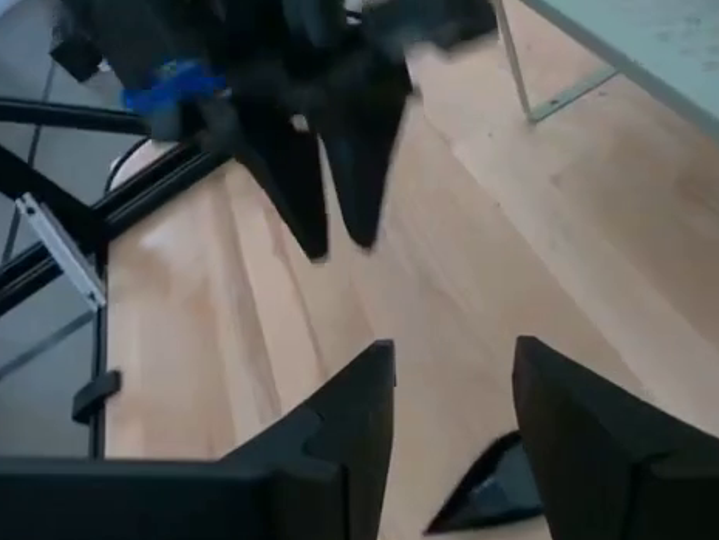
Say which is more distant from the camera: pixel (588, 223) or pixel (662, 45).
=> Pixel (588, 223).
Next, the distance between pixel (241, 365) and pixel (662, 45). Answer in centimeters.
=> Roughly 38.2 cm.
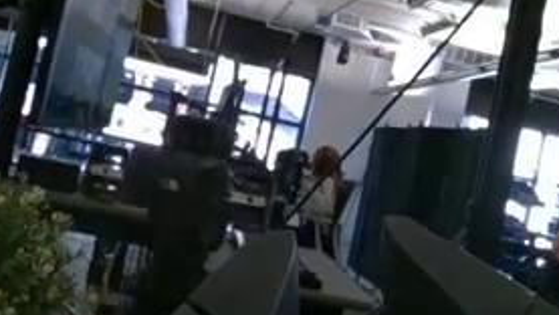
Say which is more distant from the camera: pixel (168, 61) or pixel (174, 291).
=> Pixel (168, 61).
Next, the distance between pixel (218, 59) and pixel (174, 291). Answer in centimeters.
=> Roughly 455.0 cm.
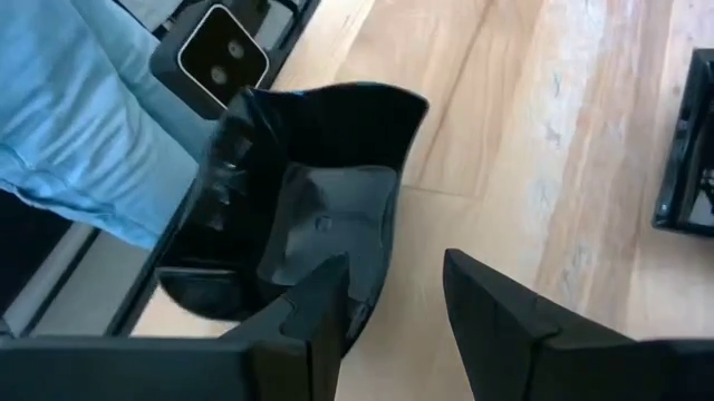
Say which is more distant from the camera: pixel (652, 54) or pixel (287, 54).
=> Pixel (287, 54).
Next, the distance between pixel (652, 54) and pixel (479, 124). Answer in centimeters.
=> Roughly 6.5 cm.
